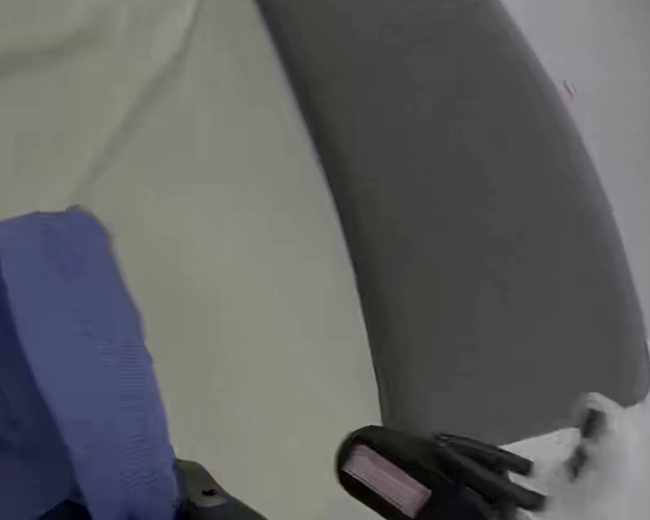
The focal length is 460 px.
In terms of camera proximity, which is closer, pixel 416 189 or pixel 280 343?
pixel 280 343

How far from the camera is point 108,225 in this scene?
0.302 m

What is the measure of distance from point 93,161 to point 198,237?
0.435 ft

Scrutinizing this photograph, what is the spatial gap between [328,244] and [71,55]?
53.8 centimetres

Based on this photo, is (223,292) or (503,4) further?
(503,4)

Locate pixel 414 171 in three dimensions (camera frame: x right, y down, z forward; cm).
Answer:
(17.0, -15.7, 85.0)

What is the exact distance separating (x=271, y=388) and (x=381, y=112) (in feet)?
1.995

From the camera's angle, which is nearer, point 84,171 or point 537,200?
point 84,171

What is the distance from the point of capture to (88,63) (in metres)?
0.340

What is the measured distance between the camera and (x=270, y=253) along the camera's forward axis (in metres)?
0.561

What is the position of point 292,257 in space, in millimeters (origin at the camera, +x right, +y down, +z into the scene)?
(-43, -3, 622)

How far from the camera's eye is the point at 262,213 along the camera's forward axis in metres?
0.578

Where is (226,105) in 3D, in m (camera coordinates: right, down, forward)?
(-0.123, -0.209, 0.594)

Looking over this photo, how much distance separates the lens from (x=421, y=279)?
82.9 cm

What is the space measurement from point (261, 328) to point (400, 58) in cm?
65.2

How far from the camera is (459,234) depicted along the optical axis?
813 mm

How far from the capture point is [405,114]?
2.834ft

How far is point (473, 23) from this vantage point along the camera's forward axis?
32.84 inches

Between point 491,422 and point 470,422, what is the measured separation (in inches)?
1.47

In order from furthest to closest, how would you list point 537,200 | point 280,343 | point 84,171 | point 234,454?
1. point 537,200
2. point 280,343
3. point 234,454
4. point 84,171

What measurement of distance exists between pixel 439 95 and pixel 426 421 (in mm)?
576

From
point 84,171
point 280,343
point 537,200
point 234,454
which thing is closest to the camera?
point 84,171

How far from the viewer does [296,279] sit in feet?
2.017
